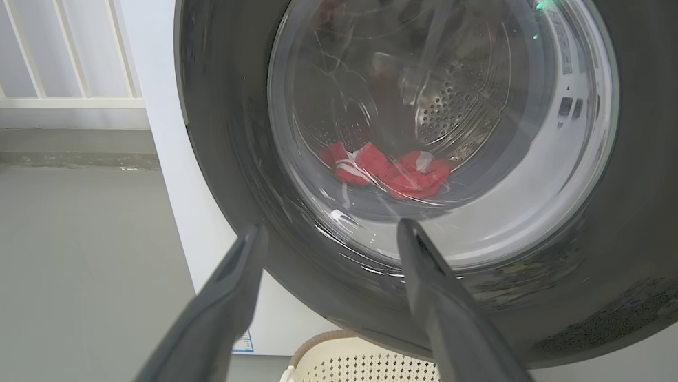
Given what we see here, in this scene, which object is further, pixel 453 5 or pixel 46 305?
pixel 46 305

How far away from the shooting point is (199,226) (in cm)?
44.3

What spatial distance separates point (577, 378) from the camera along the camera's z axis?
56.1cm

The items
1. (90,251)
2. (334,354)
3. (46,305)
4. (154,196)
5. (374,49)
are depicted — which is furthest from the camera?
(154,196)

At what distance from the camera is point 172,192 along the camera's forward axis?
1.371 ft

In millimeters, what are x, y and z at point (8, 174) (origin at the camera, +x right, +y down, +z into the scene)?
(-1127, -53, 1107)

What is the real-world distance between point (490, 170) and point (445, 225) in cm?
9.4

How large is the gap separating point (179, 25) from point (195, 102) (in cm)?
7.1

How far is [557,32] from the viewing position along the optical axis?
327 mm

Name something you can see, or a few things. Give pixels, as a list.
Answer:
- glass (394, 172)

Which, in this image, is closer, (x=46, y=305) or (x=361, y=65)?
(x=361, y=65)

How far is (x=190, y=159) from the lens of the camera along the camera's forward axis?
0.393m

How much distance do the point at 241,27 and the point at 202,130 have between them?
0.111 meters

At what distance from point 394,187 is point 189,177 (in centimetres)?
26.1

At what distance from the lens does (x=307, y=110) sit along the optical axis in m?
0.403

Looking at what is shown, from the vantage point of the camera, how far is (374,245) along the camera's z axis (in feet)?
1.413

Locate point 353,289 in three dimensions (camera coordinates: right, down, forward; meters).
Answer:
(0.017, 0.117, 0.410)

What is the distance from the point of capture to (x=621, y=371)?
0.572 metres
